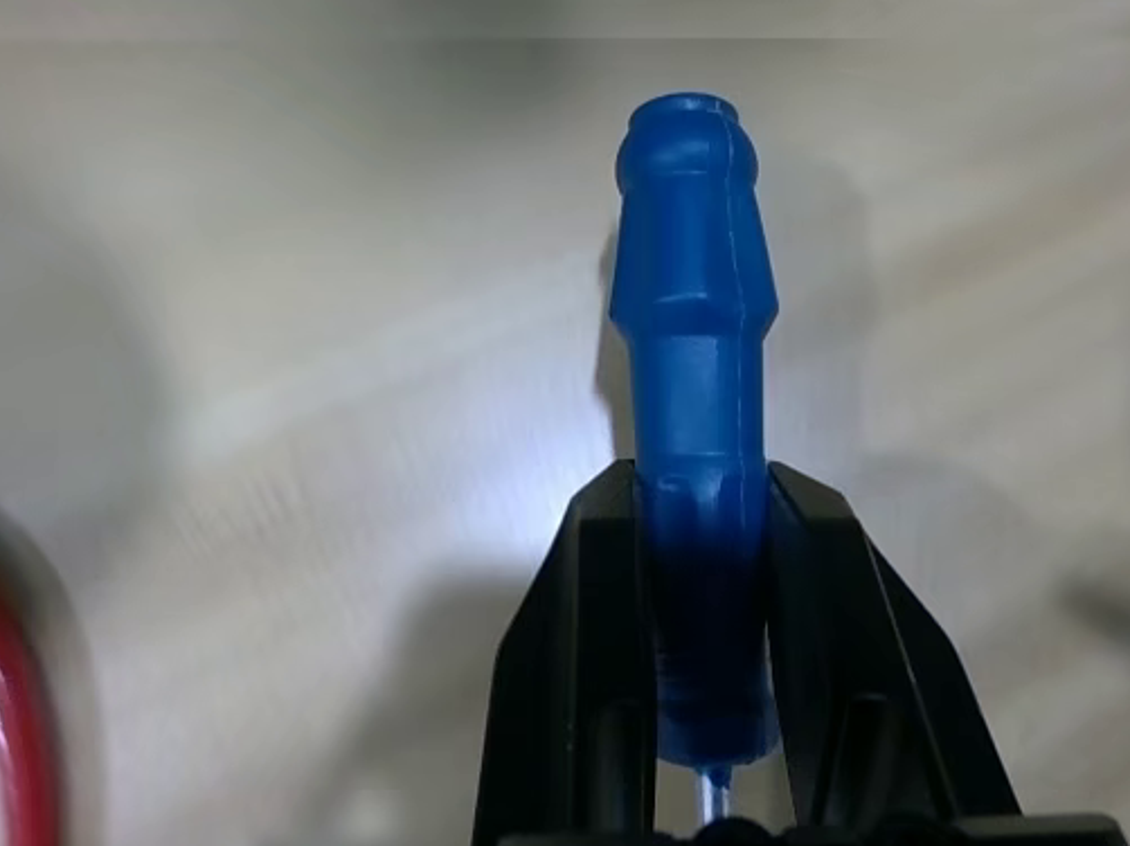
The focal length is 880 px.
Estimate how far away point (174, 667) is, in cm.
13.1
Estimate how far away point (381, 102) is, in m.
0.144
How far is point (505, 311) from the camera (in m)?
0.143
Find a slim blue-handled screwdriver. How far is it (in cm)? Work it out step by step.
Location: (694, 352)
Edge pixels: (693, 95), (693, 768)
Apparent size = 768 - 95 = 673 px
True size: about 8.9 cm
Depth = focal length * true size / apparent size = 880 * 8.9 / 673 = 11.6 cm
